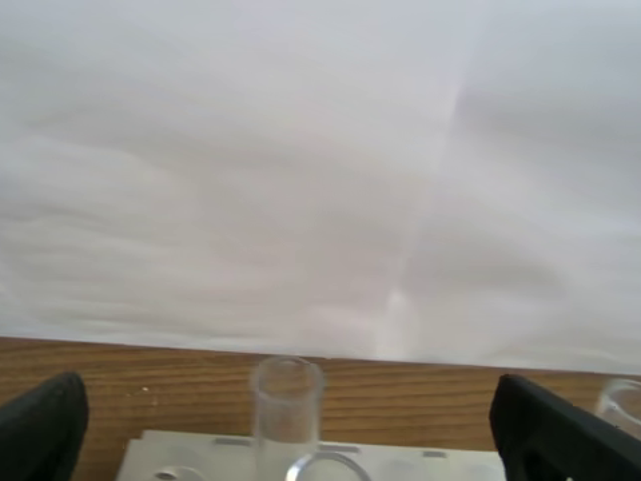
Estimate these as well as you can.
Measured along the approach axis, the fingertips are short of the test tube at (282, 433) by 24 millimetres.
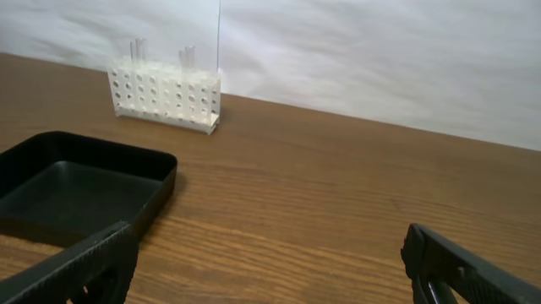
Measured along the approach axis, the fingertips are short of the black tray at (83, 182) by 212 millimetres.
